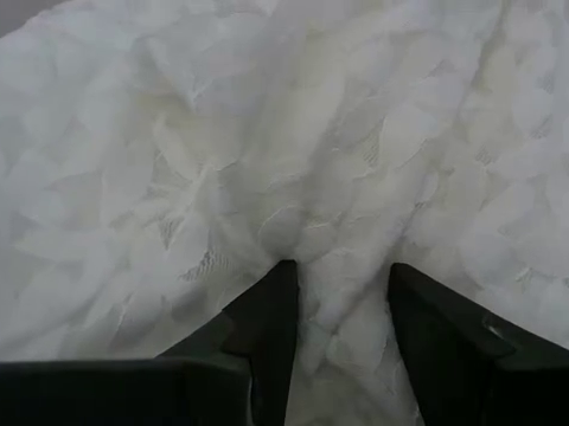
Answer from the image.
<question>Judging by depth only, is pixel x=337, y=400 nearer to the viewer than pixel x=94, y=82? Yes or no?</question>
<answer>yes</answer>
<question>Give the depth of pixel x=470, y=224 relative to the camera. Roughly is fine. Reply in plain English.</question>
<answer>By my estimate, pixel x=470, y=224 is 102mm from the camera.</answer>
<question>How far does the camera sit from pixel x=228, y=83? Roughly is fine. Reply in plain English.</question>
<answer>The range from the camera to pixel x=228, y=83 is 120mm.</answer>
<question>Report the depth value at pixel x=382, y=265. Roughly is fine. Reply in plain English.</question>
<answer>In camera coordinates, pixel x=382, y=265 has a depth of 100mm.</answer>
<question>Give me the range from the camera to pixel x=392, y=276. Roughly is fine. Reply in plain English.</question>
<answer>The depth of pixel x=392, y=276 is 100mm.</answer>
<question>Camera-to-pixel x=369, y=295 range? Roughly is fine. Reply in plain English.</question>
<answer>Pixel x=369, y=295 has a depth from the camera of 99mm.</answer>
